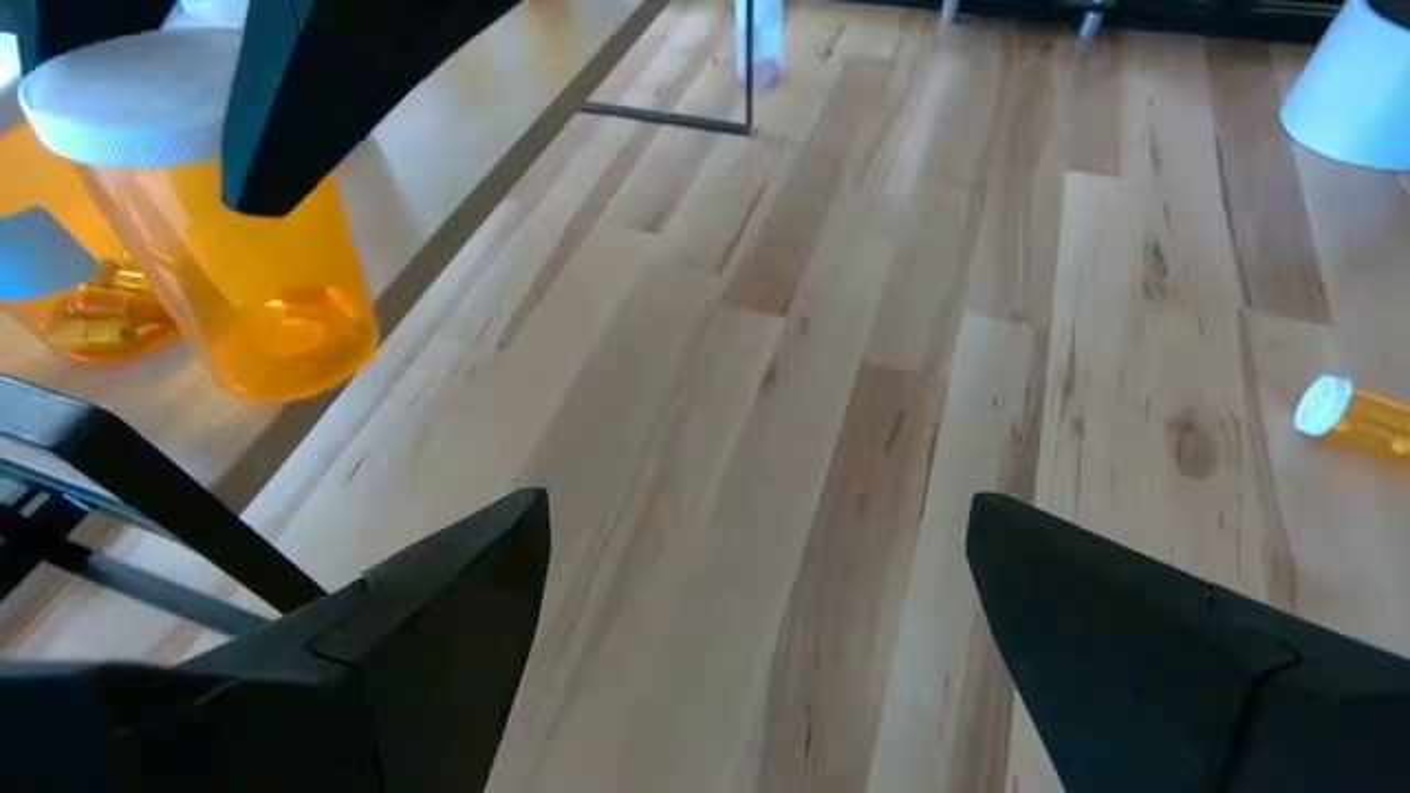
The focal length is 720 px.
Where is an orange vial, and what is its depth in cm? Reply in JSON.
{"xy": [1353, 417], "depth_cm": 30.9}
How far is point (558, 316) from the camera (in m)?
0.398
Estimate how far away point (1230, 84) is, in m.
0.507
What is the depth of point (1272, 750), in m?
0.058
